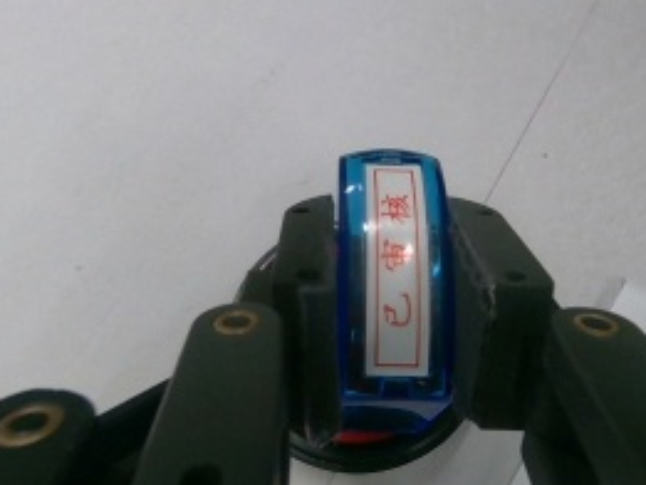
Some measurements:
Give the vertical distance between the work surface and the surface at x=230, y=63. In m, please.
0.000
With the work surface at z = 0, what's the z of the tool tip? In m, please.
0.049
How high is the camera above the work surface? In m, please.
0.149
